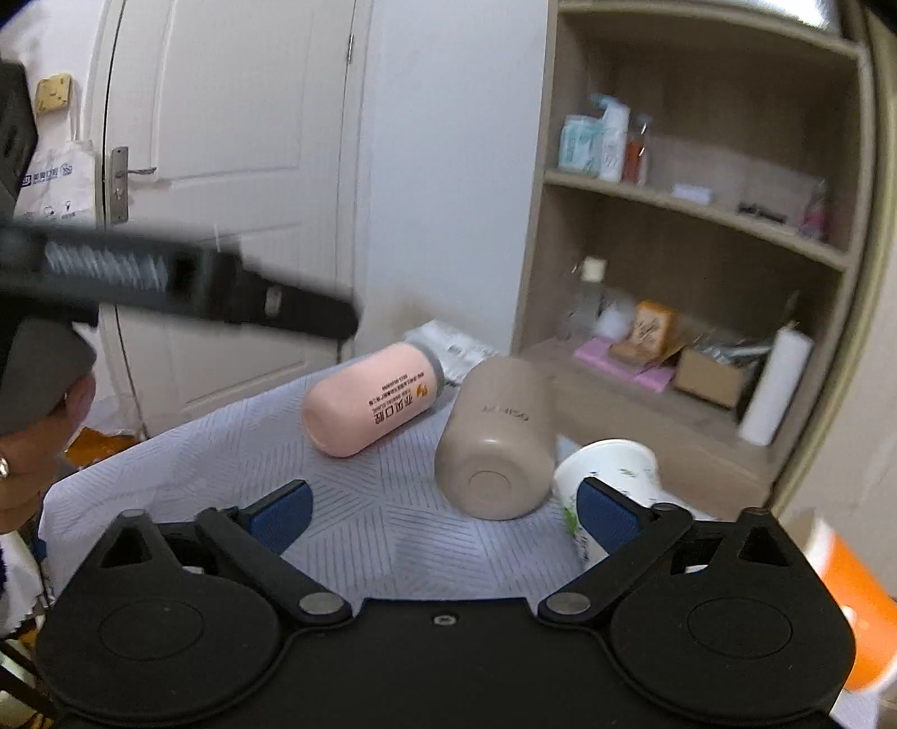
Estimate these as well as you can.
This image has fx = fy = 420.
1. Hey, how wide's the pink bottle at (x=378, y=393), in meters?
approximately 0.057 meters
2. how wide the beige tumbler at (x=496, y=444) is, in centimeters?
approximately 6.9 centimeters
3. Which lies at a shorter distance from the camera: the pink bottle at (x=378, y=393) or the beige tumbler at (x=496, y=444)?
the beige tumbler
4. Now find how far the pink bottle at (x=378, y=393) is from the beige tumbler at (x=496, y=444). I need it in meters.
approximately 0.103 meters
